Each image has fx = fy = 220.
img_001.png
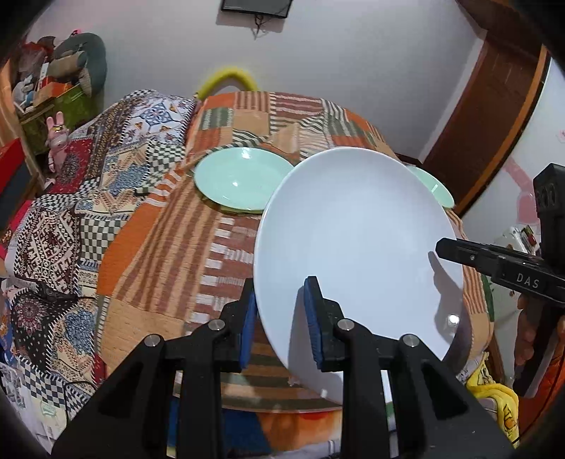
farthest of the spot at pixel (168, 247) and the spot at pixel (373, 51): The spot at pixel (373, 51)
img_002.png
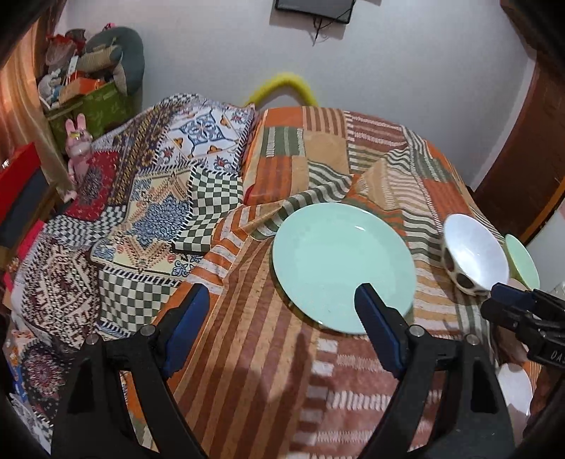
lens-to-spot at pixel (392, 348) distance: 0.06 metres
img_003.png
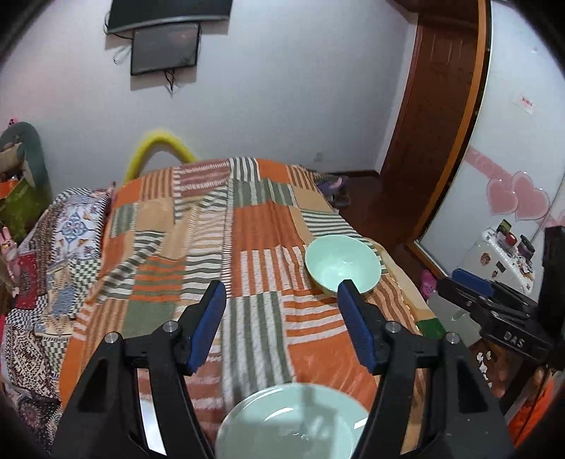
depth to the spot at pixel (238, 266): 0.41 metres
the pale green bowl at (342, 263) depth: 0.42 metres
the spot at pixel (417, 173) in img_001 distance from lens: 0.45 metres
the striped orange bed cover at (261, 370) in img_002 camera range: 0.16 metres
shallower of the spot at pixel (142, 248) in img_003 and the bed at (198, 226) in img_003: The spot at pixel (142, 248) in img_003
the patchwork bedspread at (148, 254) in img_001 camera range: 0.26 metres
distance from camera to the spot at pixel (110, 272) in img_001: 0.23 metres
